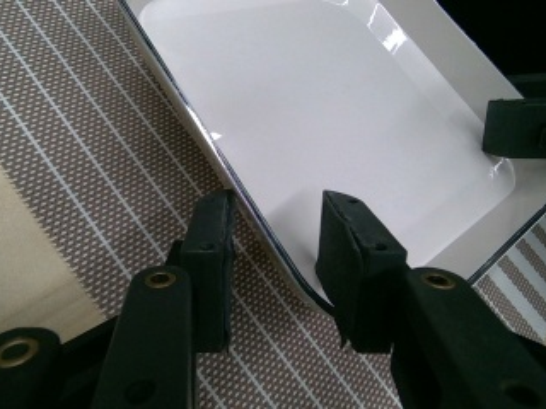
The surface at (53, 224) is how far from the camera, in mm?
Approx. 110 millimetres.
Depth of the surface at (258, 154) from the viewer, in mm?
Approx. 134 millimetres.
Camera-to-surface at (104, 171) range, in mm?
Approx. 124 millimetres.
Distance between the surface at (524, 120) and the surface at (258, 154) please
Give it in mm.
Approx. 107 millimetres.
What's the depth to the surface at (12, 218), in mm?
Approx. 106 millimetres.
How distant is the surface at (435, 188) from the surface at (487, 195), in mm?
Approx. 26 millimetres.
